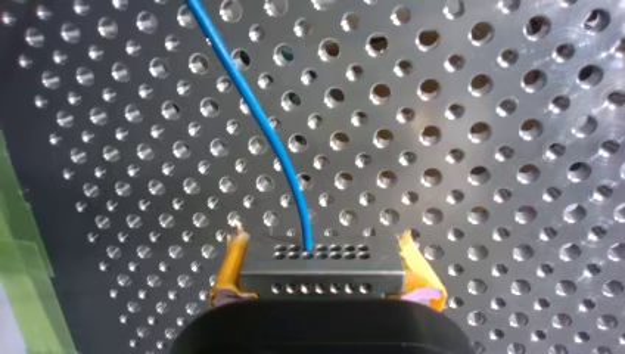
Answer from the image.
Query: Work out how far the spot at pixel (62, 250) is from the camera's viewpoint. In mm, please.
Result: 268 mm
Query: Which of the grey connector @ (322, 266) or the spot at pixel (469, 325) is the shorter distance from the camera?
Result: The grey connector @ (322, 266)
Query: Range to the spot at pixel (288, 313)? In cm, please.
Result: 8.1 cm
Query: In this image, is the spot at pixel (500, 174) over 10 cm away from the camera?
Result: Yes
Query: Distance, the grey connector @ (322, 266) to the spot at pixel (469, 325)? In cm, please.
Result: 15.3 cm
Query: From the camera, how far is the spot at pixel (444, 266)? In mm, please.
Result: 221 mm
